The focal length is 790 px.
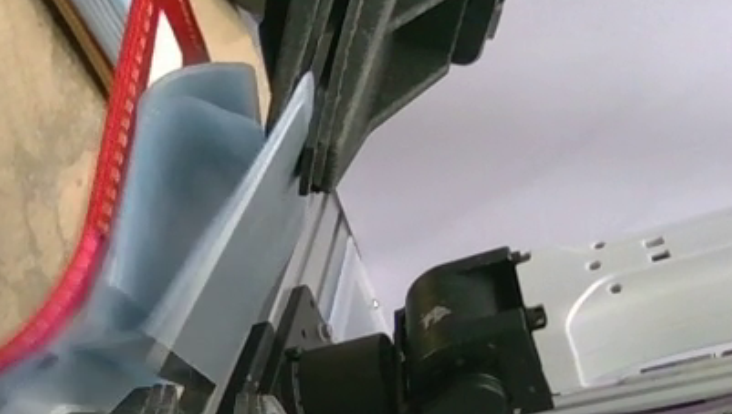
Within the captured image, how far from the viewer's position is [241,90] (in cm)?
16.5

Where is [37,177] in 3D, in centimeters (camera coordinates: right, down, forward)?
(-12.5, -1.2, 28.7)

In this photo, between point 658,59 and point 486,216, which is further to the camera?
point 486,216

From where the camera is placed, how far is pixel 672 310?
40.1cm

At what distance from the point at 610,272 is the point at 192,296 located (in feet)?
1.029

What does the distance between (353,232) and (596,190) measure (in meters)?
0.214

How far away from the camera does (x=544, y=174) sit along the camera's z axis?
71.0 cm

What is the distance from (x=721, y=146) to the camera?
68.5 centimetres

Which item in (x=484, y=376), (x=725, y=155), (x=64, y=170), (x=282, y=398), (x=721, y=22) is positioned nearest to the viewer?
(x=64, y=170)

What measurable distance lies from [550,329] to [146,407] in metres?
0.311

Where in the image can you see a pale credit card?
(241, 245)

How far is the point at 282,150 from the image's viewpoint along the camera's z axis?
0.148m

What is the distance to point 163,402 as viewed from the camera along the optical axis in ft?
0.414

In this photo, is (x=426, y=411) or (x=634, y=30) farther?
(x=634, y=30)

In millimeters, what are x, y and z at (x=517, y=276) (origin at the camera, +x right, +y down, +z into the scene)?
(78, 37, 431)

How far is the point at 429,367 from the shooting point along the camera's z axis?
413 millimetres

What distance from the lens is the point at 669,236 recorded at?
16.32 inches

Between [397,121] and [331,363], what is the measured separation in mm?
305
